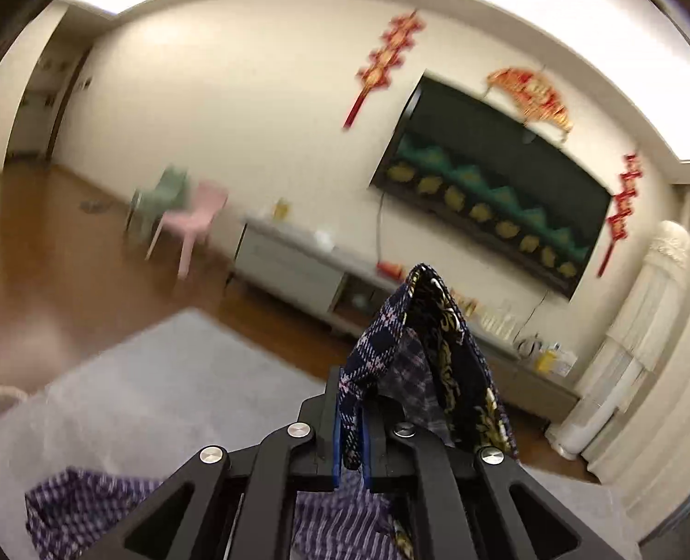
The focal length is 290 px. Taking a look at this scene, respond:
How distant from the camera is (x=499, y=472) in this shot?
5.6 centimetres

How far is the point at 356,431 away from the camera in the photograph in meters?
0.090

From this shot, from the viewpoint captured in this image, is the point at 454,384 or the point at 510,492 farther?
the point at 454,384

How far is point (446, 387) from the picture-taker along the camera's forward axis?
0.096 metres

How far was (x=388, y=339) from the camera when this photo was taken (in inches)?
3.56

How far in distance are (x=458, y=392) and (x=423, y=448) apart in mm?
31

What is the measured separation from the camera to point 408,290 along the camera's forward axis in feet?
0.299

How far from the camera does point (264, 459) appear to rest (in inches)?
2.54

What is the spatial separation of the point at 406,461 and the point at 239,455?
0.050 metres

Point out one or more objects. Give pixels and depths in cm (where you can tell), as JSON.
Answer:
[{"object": "wall TV", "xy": [488, 209]}, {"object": "wooden floor", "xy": [54, 273]}, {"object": "grey table", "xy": [146, 384]}, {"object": "shirt", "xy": [382, 343], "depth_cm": 9.2}, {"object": "pink chair", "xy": [192, 218]}, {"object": "TV cabinet", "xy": [299, 273]}]

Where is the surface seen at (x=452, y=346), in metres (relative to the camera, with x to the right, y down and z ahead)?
(0.037, 0.022, 0.091)

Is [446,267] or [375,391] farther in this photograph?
[446,267]

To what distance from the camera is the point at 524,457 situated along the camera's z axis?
116.0 cm

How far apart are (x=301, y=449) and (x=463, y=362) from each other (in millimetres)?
60

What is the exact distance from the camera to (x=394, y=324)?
0.294 feet

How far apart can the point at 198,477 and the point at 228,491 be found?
1.1 centimetres

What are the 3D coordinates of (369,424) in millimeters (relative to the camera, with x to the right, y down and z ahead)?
(8, 48, 86)
